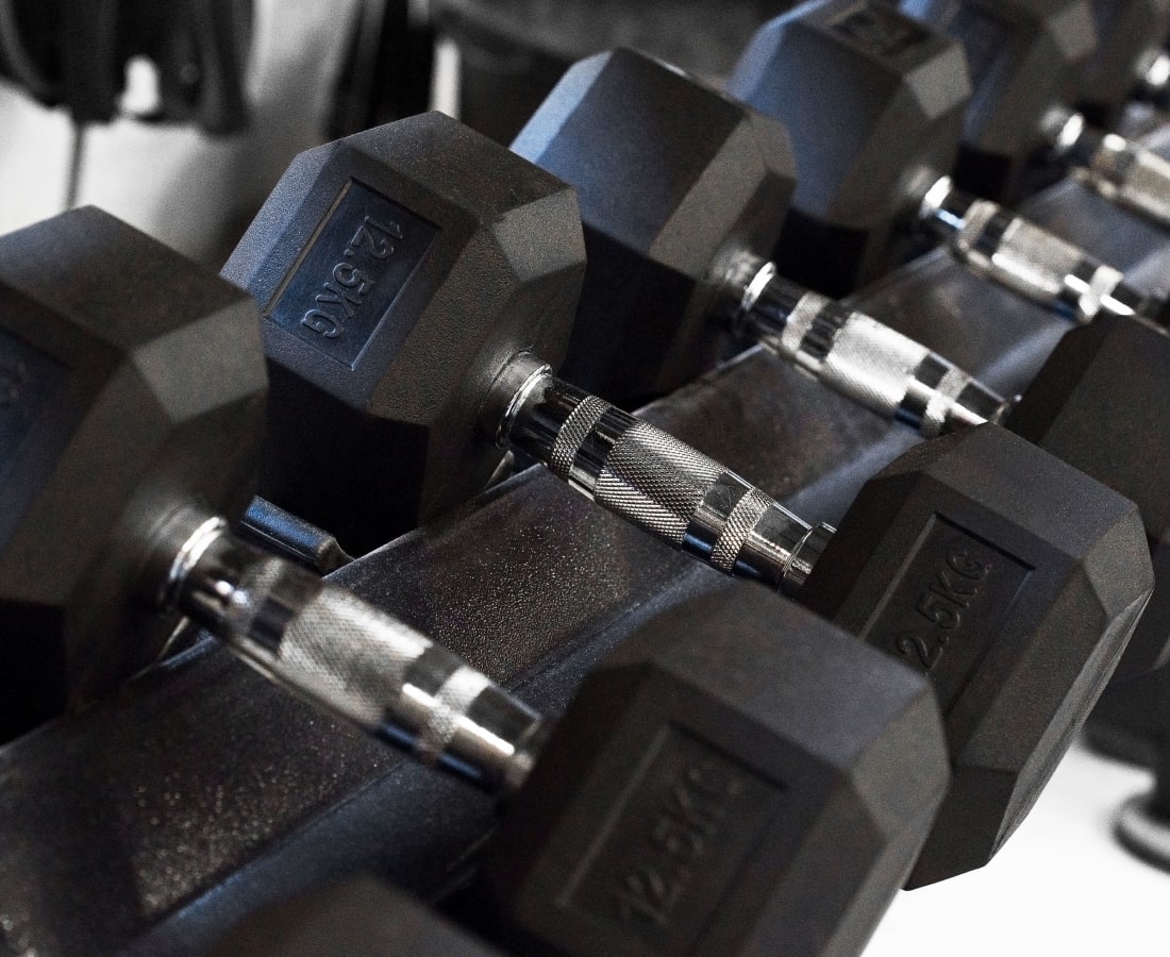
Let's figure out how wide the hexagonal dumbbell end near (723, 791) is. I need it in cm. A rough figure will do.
12 cm

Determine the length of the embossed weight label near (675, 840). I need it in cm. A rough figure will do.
5 cm

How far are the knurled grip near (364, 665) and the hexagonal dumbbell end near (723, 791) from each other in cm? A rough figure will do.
11 cm

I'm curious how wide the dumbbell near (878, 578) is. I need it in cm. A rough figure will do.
12 cm

